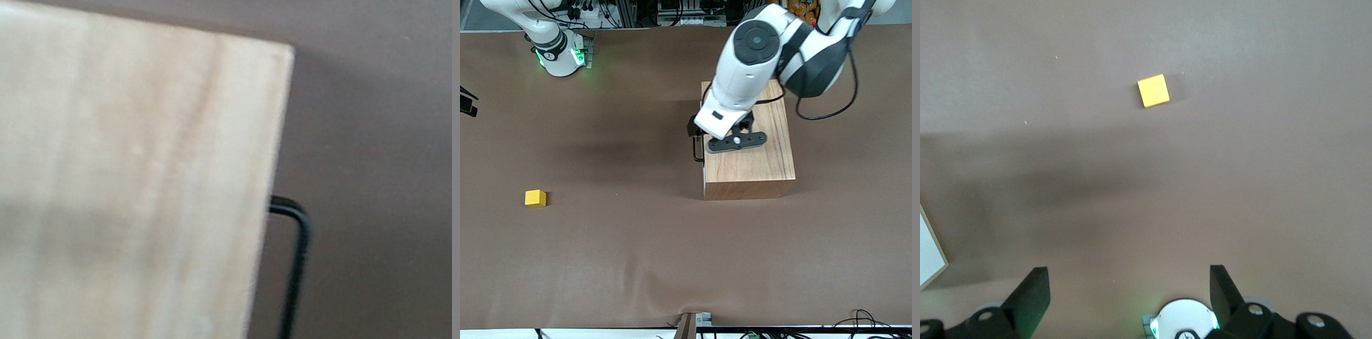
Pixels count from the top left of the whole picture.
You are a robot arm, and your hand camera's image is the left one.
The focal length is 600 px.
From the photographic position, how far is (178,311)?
290mm

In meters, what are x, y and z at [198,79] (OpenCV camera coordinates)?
(-0.011, -0.039, 0.263)

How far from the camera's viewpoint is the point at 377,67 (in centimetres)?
47.3

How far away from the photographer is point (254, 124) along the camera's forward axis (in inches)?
10.54

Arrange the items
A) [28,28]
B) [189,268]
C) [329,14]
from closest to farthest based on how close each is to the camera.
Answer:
1. [28,28]
2. [189,268]
3. [329,14]

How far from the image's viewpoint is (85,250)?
282 mm

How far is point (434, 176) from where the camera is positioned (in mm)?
495

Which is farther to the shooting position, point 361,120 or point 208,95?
point 361,120

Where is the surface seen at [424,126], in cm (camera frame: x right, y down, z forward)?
(16.4, -3.6, 48.5)

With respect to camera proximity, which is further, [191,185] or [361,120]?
[361,120]

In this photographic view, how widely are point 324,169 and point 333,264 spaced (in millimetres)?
84

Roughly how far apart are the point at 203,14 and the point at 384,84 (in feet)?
0.507

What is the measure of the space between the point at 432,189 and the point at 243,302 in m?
0.271

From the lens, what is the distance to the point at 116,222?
0.278 m

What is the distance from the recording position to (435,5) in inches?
18.20

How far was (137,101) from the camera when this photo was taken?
0.870 ft

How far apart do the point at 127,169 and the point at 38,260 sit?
6.1 cm
